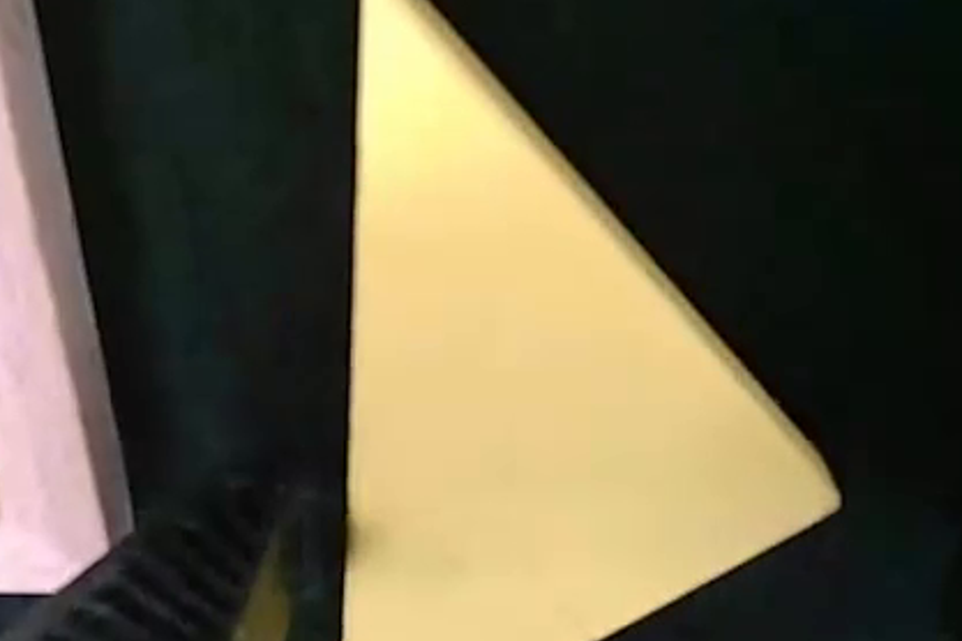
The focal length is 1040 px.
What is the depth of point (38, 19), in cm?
8.9
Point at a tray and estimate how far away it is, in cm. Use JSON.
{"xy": [14, 238], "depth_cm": 9.6}
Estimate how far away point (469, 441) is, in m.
0.111
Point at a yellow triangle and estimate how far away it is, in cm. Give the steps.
Position in the image: (524, 402)
Edges: (350, 361), (747, 372)
Span in pixels = sqrt((747 - 350)^2 + (372 - 361)^2) = 397 px
Real span: about 4.0 cm
Depth = focal length * real span / span in pixels = 1040 * 4.0 / 397 = 10.5 cm
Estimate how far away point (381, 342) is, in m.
0.105
